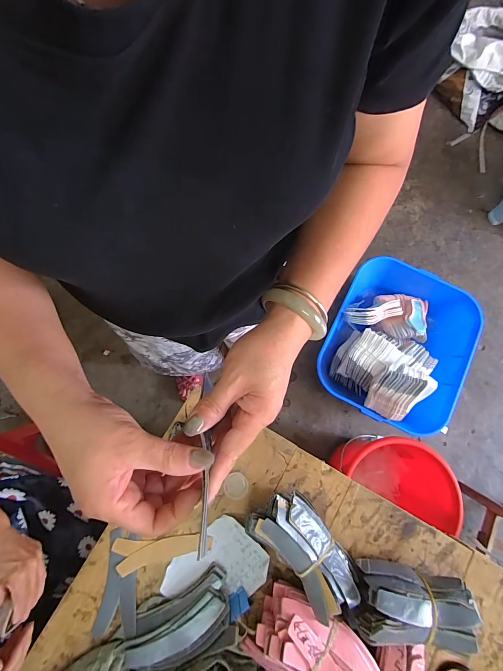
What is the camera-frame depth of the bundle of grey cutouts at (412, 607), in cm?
52.3
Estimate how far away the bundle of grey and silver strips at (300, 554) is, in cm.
53.2
